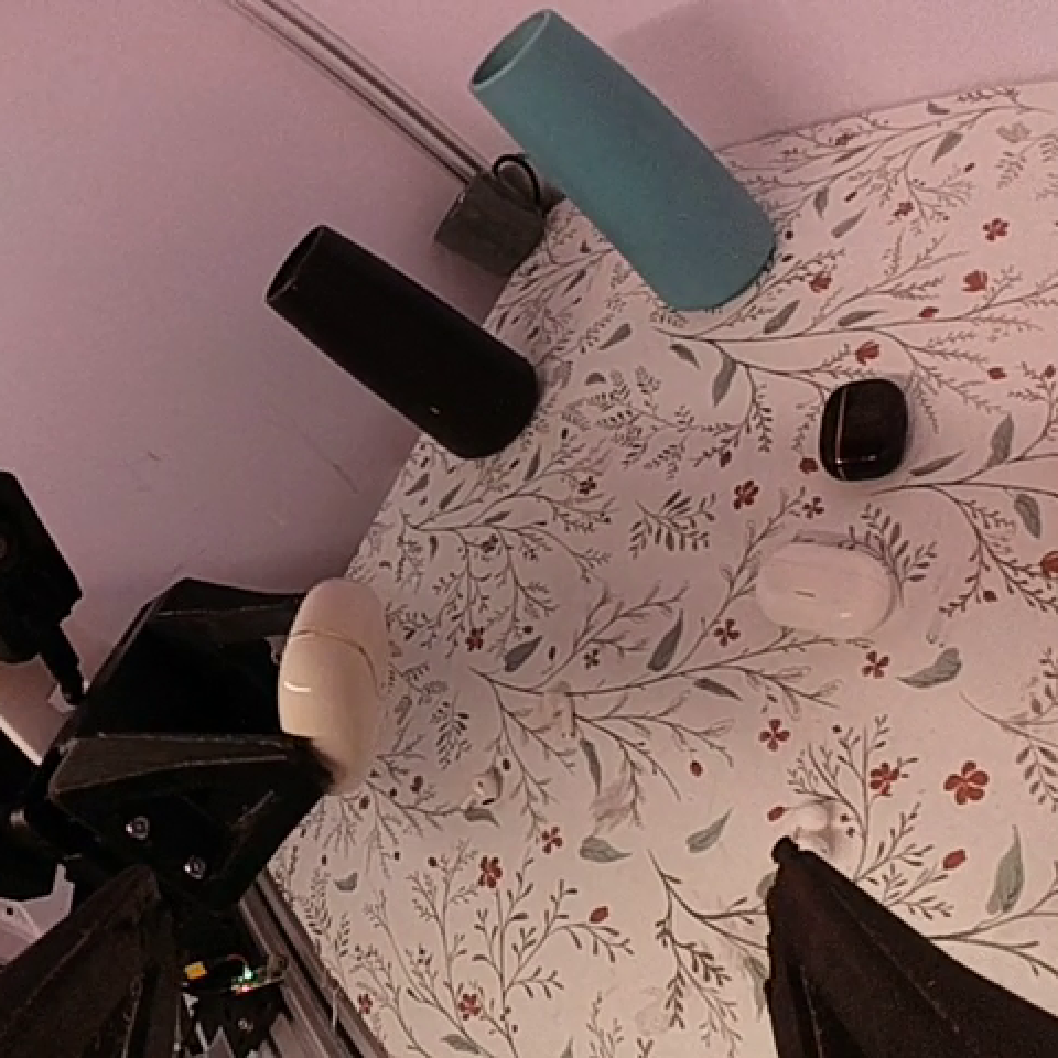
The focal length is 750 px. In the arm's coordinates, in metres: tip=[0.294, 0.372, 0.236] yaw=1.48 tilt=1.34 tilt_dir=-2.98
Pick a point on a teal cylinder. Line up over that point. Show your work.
Teal cylinder: at (633, 155)
Spot straight below the gripper: (925, 970)
Offset right in the picture ≈ 0.056 m, after correcting for the viewing angle (in raw pixels, the point is left of the landing spot)
Offset up in the picture ≈ 0.401 m
Picture right, in the arm's axes = (cos(yaw), sin(yaw)) = (cos(1.48), sin(1.48)) = (0.091, 0.996)
Picture up, in the arm's axes = (-sin(yaw), cos(yaw)) = (-0.996, 0.091)
Move = offset right * picture right + offset up * picture up = 0.056 * (0.091, 0.996) + 0.401 * (-0.996, 0.091) = (-0.394, 0.092) m
Target = tip + move = (0.294, 0.372) + (-0.394, 0.092) = (-0.100, 0.464) m
Distance to move = sqrt((-0.394)^2 + 0.092^2) = 0.405 m
Lined up before the move (within 0.02 m)? 0.405 >= 0.02, so no
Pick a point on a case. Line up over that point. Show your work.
Case: at (825, 589)
Spot straight below the gripper: (925, 970)
Offset right in the picture ≈ 0.016 m, after correcting for the viewing angle (in raw pixels, the point is left of the landing spot)
Offset up in the picture ≈ 0.160 m
Picture right, in the arm's axes = (cos(yaw), sin(yaw)) = (cos(1.48), sin(1.48)) = (0.091, 0.996)
Picture up, in the arm's axes = (-sin(yaw), cos(yaw)) = (-0.996, 0.091)
Move = offset right * picture right + offset up * picture up = 0.016 * (0.091, 0.996) + 0.160 * (-0.996, 0.091) = (-0.158, 0.030) m
Target = tip + move = (0.294, 0.372) + (-0.158, 0.030) = (0.136, 0.402) m
Distance to move = sqrt((-0.158)^2 + 0.030^2) = 0.161 m
Lined up before the move (within 0.02 m)? 0.161 >= 0.02, so no
